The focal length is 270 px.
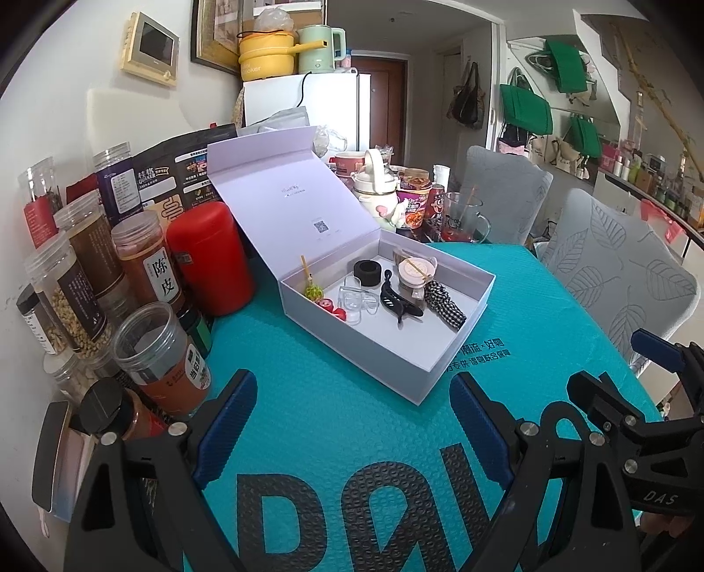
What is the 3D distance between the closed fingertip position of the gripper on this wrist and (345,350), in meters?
0.183

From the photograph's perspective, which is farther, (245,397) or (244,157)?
(244,157)

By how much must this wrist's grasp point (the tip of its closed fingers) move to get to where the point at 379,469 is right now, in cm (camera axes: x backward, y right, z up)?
(-8.1, 2.7, -12.3)

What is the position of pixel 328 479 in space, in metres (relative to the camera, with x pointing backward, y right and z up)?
(-0.204, -0.019, -0.165)

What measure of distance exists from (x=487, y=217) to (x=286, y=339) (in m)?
0.833

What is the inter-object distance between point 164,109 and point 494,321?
2.628ft

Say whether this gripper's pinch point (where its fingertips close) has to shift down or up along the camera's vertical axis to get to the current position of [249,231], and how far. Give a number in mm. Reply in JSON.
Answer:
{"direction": "up", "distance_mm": 127}

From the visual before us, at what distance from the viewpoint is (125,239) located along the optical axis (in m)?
0.195

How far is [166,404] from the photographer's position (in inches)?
8.41

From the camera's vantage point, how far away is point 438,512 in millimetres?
172

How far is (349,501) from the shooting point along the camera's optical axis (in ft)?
0.614

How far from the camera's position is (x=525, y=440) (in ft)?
0.201

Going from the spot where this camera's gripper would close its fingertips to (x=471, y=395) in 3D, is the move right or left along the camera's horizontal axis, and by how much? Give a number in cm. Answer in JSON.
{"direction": "right", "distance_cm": 4.6}

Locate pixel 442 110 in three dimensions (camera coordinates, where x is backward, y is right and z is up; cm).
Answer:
(-241.8, 106.1, 215.0)

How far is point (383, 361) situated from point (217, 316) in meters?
0.260

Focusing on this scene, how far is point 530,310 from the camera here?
1.239 feet

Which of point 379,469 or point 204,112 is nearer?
point 379,469

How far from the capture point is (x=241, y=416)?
0.093 meters

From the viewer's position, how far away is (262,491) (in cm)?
19.0

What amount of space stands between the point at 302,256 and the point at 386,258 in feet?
0.609

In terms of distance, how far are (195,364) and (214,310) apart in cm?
14.3

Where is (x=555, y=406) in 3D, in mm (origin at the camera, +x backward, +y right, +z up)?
(-241, 252, -133)

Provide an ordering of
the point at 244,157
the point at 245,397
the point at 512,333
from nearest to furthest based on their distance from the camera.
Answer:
1. the point at 245,397
2. the point at 512,333
3. the point at 244,157

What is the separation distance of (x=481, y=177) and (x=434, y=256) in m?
0.711

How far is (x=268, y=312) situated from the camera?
1.252ft

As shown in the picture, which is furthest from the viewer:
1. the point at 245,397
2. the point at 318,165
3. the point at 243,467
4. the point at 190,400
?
the point at 318,165

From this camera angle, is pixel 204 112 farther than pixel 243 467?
Yes
